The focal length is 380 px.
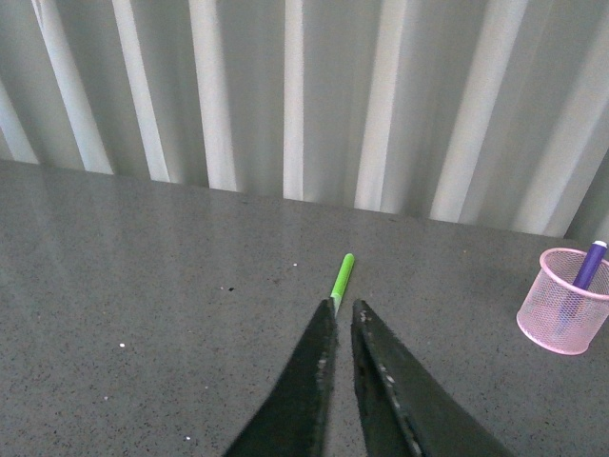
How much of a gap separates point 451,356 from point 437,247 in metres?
0.236

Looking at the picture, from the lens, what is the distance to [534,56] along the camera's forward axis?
1.806 feet

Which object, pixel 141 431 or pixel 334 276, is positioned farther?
pixel 334 276

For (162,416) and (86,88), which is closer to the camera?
(162,416)

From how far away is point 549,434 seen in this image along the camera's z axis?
14.07 inches

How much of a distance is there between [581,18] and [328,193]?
1.528 ft

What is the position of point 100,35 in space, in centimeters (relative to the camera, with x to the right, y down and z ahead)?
(-37.5, -36.5, 69.2)

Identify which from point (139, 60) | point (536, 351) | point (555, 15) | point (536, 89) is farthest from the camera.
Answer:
point (139, 60)

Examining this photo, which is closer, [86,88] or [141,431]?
[141,431]

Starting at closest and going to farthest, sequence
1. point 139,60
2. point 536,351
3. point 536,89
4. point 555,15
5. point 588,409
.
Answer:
point 588,409 < point 536,351 < point 555,15 < point 536,89 < point 139,60

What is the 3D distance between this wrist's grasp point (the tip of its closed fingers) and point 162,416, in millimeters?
330

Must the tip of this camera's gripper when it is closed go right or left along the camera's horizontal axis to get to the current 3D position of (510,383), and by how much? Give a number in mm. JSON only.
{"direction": "right", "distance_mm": 214}

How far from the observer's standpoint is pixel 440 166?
677mm

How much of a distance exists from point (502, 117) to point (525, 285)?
26.3 centimetres

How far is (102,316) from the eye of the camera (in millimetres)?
467

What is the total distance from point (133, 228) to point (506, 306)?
0.589 meters

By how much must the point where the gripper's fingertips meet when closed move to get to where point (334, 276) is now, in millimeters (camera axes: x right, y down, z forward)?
(35, 40, 449)

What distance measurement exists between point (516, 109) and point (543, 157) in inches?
4.10

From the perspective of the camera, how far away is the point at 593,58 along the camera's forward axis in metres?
0.540

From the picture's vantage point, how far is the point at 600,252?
0.437 m

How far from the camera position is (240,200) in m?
0.748

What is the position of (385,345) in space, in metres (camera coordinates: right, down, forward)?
(0.017, 0.023, 0.078)

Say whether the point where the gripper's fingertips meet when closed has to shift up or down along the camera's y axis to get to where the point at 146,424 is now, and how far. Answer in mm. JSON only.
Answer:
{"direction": "down", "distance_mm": 155}

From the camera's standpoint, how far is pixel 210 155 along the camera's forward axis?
0.747 m

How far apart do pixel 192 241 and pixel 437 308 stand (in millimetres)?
385

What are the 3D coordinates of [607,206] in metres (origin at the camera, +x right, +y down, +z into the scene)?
(0.539, -0.050, 0.669)

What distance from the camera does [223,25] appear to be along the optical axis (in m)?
0.606
